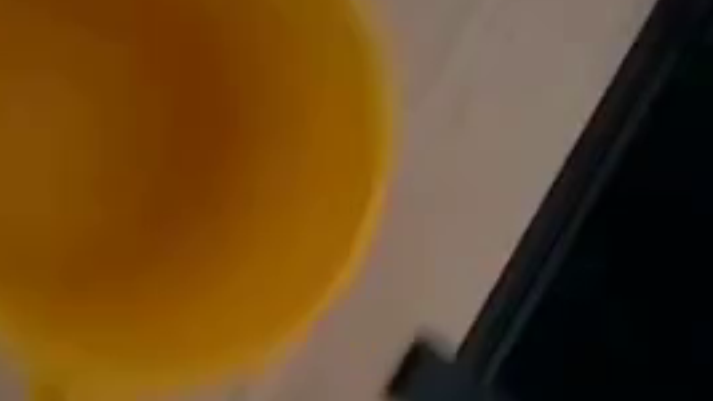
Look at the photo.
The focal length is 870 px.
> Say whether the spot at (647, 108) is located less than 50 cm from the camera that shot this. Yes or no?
yes
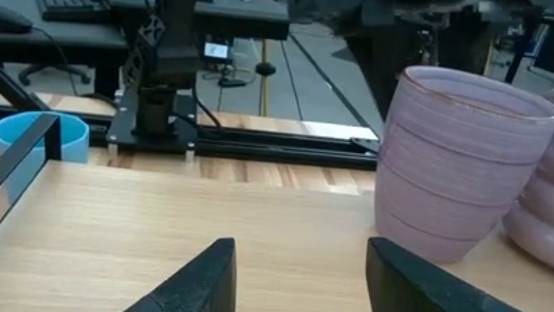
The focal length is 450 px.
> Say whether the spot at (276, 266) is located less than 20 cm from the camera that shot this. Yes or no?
no
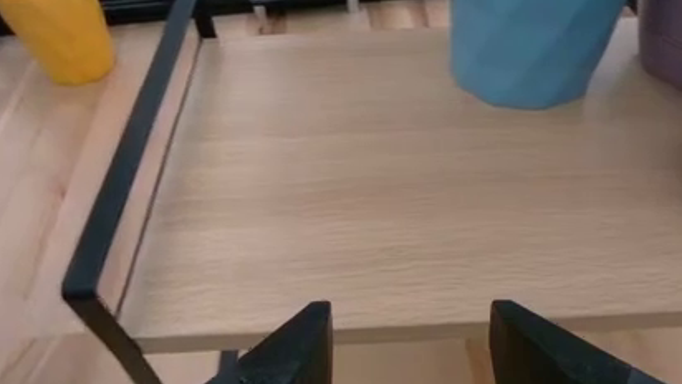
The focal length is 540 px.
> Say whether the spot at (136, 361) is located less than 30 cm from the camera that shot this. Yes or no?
yes
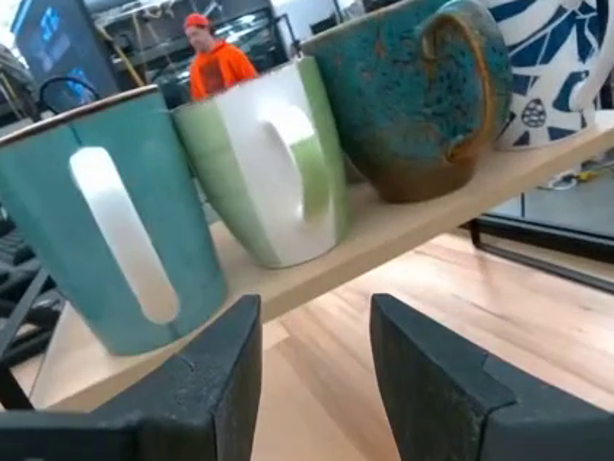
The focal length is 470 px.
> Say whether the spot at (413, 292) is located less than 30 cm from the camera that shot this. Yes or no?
no
